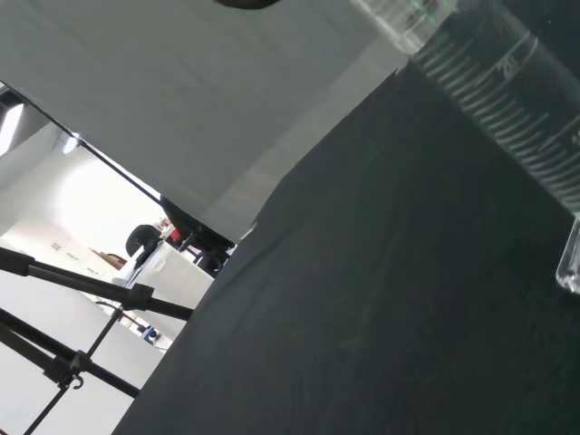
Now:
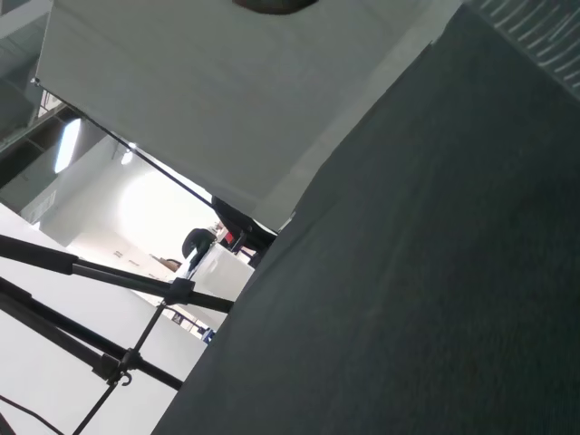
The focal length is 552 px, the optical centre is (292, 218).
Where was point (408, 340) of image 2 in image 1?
[390, 374]
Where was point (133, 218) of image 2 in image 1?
[74, 210]
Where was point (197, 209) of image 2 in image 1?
[140, 203]
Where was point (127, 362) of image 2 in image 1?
[79, 365]
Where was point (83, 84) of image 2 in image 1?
[35, 74]
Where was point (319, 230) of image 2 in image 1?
[286, 249]
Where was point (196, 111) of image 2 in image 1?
[152, 110]
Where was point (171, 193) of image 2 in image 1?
[116, 186]
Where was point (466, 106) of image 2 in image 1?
[434, 151]
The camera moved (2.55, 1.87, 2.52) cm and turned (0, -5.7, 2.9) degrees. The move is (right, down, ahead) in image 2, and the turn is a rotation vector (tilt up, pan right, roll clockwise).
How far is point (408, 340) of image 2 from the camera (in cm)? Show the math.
In image 1: (390, 374)
Lens distortion: small
With the camera's turn undone = (390, 374) rotated by (0, 5.7, -2.9) degrees = (456, 371)
Disparity in x = 456 − 408 = 48 px
Pixels from centre = 456 − 292 = 164 px
Depth = (focal length × move right − pixels from centre × move ahead) / disparity = (552 × 2.55 − 164 × 2.52) / 48 = (1407.6 − 413.28) / 48 = 994.32 / 48 = 20.7 cm
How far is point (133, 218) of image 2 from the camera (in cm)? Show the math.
In image 1: (74, 210)
Lens distortion: small
With the camera's turn undone = (74, 210) rotated by (0, 5.7, -2.9) degrees = (135, 220)
Disparity in x = 135 − 133 = 2 px, too small to triangulate
Estimated depth ≈ 704.5 cm
